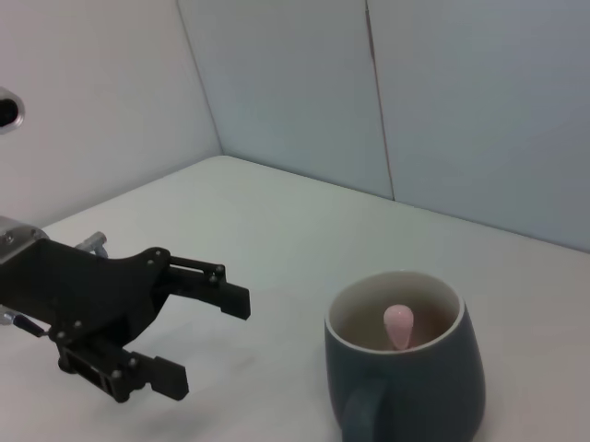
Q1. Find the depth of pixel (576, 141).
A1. 451 mm

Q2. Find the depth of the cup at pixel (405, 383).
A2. 303 mm

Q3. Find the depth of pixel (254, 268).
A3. 574 mm

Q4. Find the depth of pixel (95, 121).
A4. 818 mm

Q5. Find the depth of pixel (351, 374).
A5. 317 mm

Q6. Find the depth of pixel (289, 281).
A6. 539 mm

